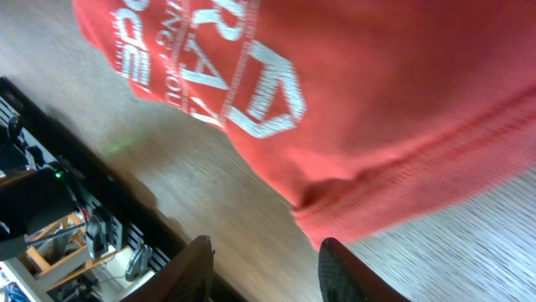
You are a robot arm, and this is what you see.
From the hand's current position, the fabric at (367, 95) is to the right.
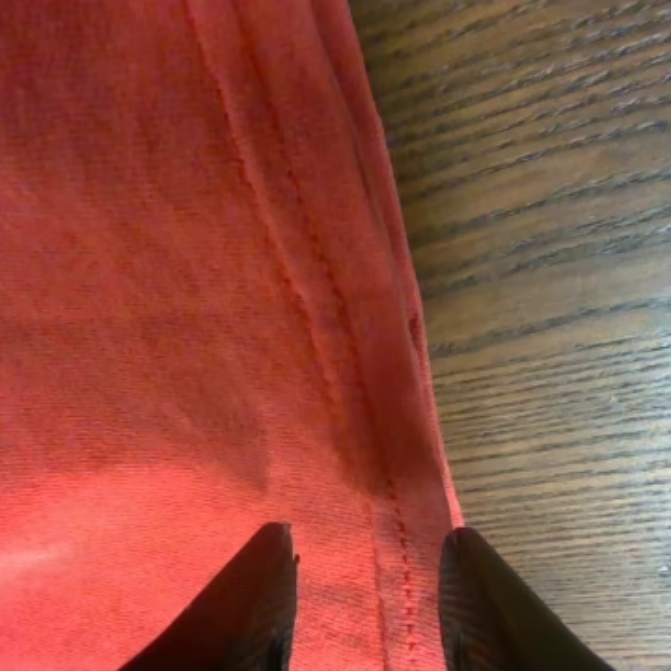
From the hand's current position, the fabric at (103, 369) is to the left.
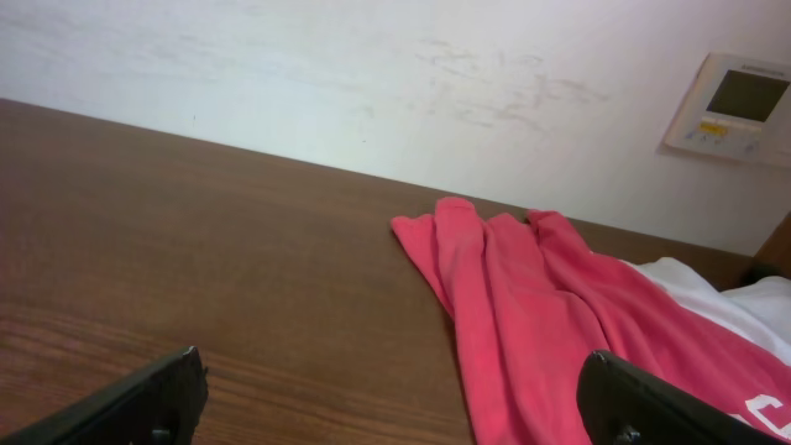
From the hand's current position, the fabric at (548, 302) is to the right.
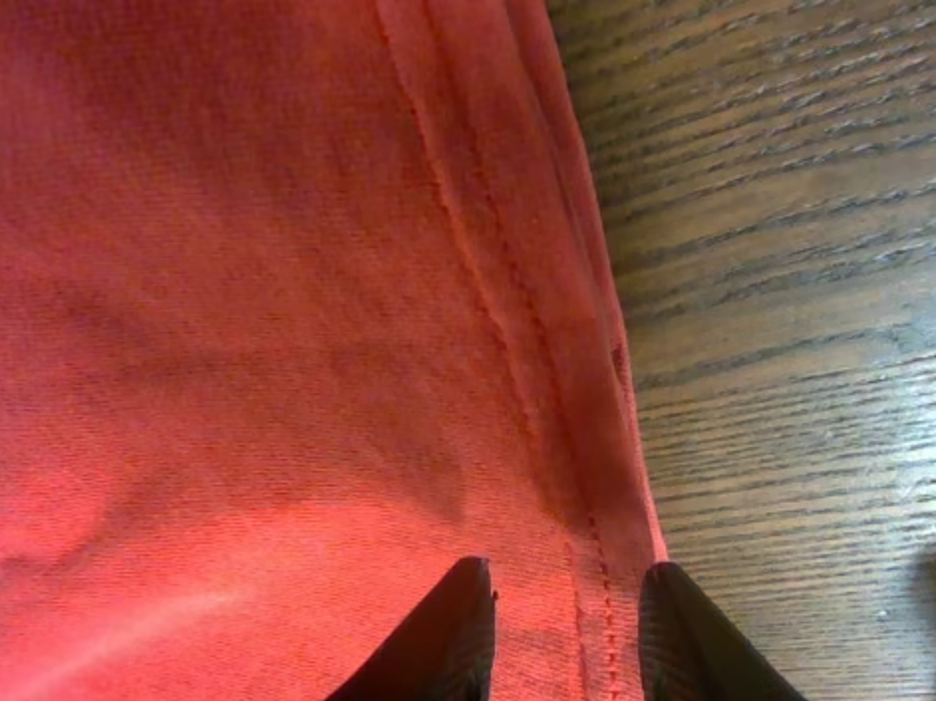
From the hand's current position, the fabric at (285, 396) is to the left.
